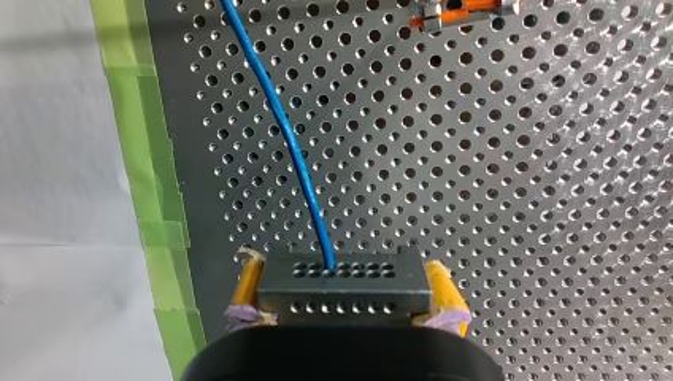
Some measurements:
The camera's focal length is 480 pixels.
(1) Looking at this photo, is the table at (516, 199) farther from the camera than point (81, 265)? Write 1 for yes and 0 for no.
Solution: 0
